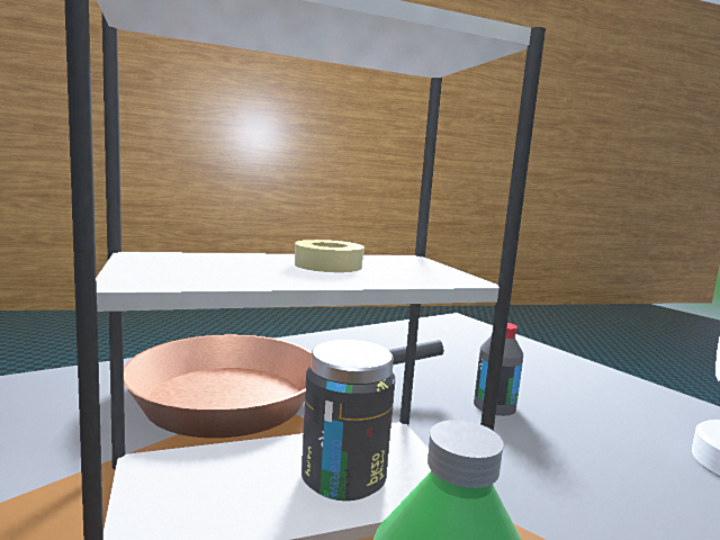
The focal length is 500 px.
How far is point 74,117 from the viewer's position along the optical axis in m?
0.272

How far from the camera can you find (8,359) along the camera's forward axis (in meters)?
2.243

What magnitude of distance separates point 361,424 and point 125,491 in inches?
8.25

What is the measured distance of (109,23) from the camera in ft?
1.271

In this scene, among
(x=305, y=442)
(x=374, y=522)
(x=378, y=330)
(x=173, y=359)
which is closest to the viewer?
(x=374, y=522)

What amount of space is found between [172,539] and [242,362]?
358 mm

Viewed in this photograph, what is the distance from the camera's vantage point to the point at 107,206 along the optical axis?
424mm

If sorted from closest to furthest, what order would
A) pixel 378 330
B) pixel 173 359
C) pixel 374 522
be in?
pixel 374 522 < pixel 173 359 < pixel 378 330

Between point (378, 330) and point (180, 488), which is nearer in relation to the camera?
point (180, 488)

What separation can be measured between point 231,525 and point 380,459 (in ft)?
0.431

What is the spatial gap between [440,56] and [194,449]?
432 mm

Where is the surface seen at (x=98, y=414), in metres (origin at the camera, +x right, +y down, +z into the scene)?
(-0.164, 0.091, 0.310)

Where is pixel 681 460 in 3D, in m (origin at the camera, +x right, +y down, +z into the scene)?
(0.362, 0.215, 0.558)

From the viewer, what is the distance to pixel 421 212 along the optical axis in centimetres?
52.7

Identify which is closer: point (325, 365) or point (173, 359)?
point (325, 365)

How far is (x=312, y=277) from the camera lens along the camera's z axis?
1.273 ft

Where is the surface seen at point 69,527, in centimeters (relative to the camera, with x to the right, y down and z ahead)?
(-23.0, 20.3, 39.1)

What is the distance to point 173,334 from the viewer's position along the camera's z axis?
272.6 cm

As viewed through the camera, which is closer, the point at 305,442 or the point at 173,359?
the point at 305,442

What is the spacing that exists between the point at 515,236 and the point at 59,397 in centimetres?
56.2

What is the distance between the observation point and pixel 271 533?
0.383 metres

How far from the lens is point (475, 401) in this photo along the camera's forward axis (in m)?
0.659

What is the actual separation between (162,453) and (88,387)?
207 millimetres
